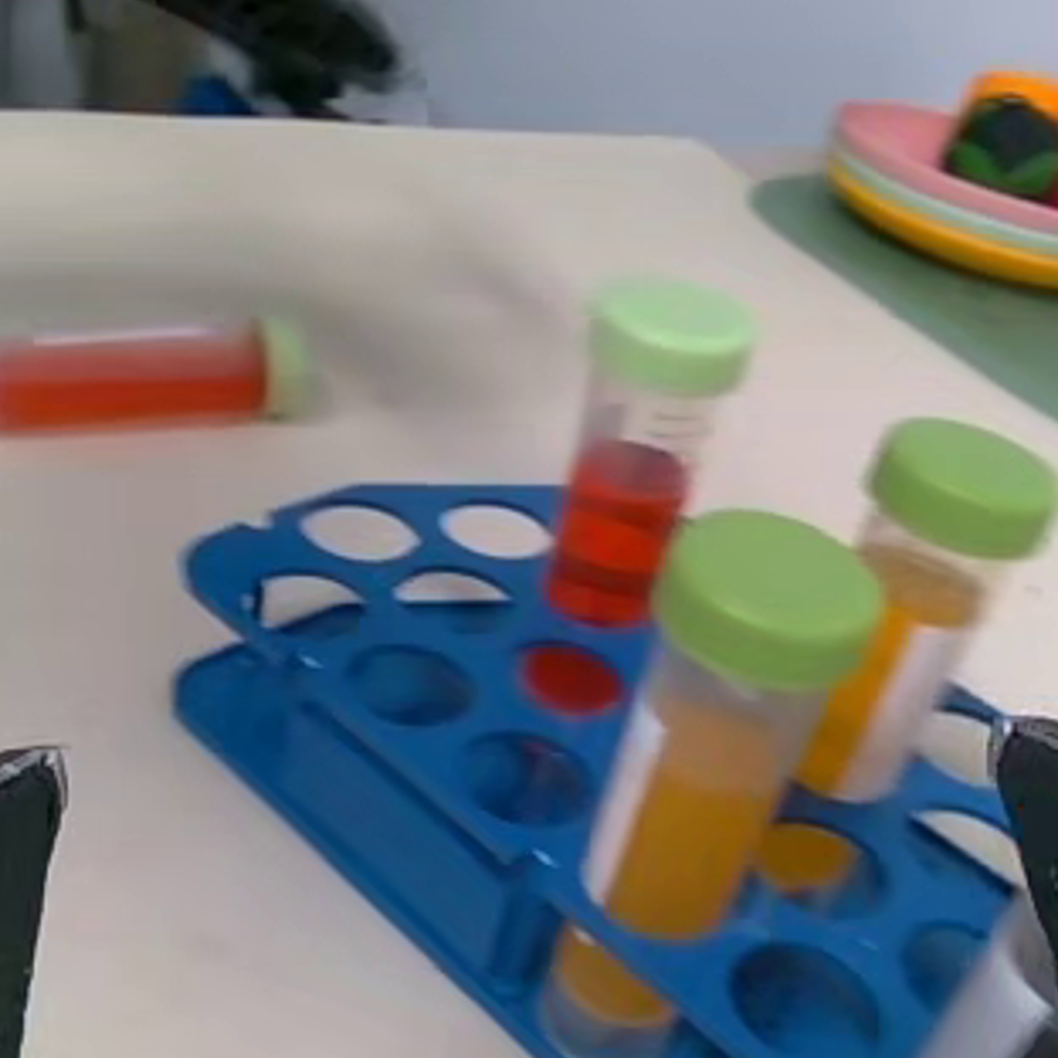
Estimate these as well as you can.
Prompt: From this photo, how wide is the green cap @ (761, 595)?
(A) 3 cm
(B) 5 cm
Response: A

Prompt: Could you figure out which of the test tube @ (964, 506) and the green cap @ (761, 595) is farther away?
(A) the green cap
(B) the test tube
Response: B

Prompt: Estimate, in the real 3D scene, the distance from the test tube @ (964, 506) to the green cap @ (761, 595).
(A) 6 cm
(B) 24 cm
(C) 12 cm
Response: A

